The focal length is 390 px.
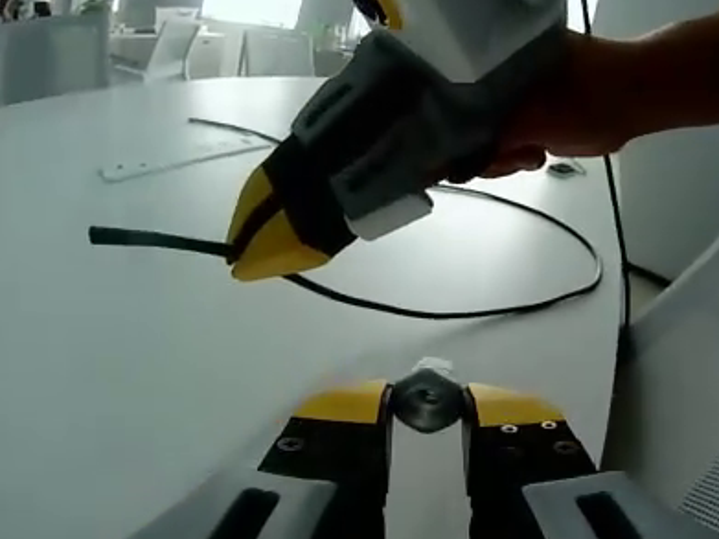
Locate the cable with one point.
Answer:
(153, 240)

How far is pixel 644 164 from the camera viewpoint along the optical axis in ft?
5.88

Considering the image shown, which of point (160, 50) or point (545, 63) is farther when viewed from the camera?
point (160, 50)

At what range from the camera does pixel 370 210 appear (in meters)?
0.15

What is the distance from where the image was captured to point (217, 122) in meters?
0.69

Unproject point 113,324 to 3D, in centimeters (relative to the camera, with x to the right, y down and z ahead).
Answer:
(-18.7, 4.8, 25.0)

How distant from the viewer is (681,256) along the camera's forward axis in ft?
6.00

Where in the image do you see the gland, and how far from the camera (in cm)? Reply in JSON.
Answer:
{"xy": [425, 400], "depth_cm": 11.8}

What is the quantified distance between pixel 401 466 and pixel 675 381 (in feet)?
0.84

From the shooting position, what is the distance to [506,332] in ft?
1.07

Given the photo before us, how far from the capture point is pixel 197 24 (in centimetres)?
225.7

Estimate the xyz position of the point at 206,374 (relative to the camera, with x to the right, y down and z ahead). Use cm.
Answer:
(-10.3, 7.2, 24.0)

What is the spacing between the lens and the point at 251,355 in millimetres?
263

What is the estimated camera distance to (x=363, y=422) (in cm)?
9.3

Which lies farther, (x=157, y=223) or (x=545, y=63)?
(x=157, y=223)

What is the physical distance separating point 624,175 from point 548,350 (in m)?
2.22

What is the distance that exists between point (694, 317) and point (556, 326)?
14.8 cm

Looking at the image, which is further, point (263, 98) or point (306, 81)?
point (306, 81)

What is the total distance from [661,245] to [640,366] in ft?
7.43
